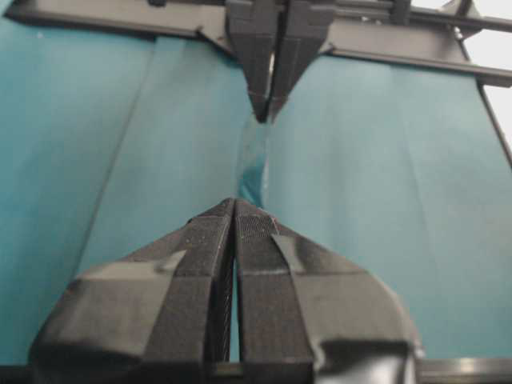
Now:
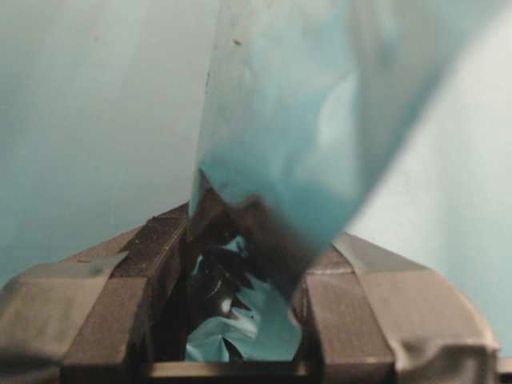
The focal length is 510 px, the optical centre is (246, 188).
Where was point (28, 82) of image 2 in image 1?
[162, 214]
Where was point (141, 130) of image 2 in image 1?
hidden
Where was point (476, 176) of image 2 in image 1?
[350, 245]
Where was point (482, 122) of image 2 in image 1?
[356, 223]
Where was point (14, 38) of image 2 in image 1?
[154, 196]
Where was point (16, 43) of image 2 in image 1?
[155, 198]
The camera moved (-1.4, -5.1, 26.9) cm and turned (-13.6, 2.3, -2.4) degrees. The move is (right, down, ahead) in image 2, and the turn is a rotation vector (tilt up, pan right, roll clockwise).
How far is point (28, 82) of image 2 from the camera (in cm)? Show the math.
Match in image 1: (162, 214)
Lens distortion: small
With the camera's turn undone = (162, 214) rotated by (13.6, -2.3, 2.4) degrees = (141, 87)
Shift in x = 141 - 28 = 113 px
Pixels from centre = 141 - 246 = -105 px
Depth = (focal length * move right - pixels from centre * move ahead) / shift = (510 * (-1.4) - (-105) * 26.9) / 113 = (-714 - (-2824.5)) / 113 = 2110.5 / 113 = 18.7 cm
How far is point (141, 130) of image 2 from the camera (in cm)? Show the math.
Match in image 1: hidden, so can't triangulate
Estimated depth: about 18.5 cm
